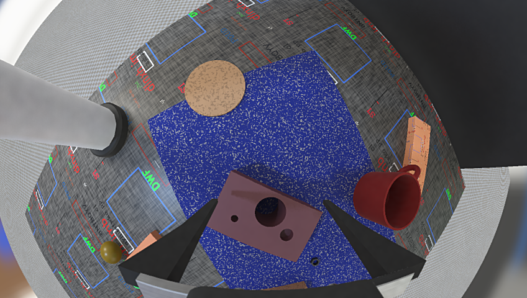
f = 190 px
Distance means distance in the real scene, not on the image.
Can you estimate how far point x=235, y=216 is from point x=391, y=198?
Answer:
About 0.25 m
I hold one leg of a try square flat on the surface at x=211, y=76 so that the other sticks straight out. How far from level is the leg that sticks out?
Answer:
About 90 deg
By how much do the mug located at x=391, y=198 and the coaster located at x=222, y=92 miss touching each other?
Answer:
About 0.22 m
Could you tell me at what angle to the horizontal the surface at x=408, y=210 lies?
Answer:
About 90 deg
